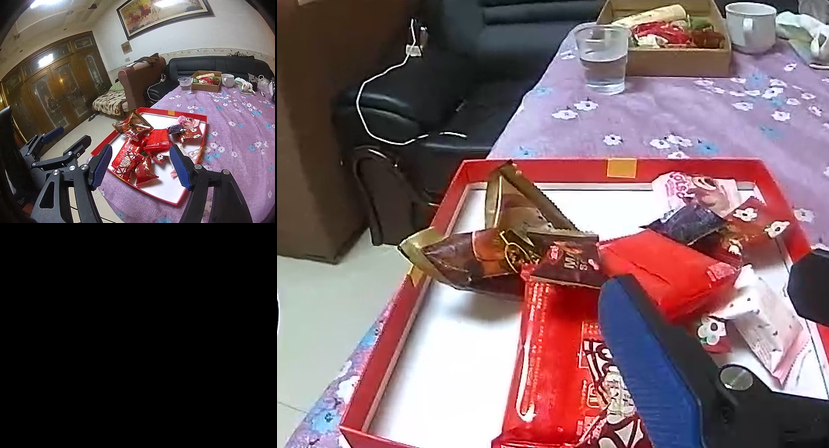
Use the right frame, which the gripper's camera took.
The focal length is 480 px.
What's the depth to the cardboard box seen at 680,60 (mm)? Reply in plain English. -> 606 mm or so.
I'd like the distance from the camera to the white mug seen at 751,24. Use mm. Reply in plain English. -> Looks like 622 mm.
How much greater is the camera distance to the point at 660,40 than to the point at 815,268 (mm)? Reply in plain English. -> 586 mm.
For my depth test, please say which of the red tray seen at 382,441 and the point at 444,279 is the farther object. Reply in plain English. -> the point at 444,279
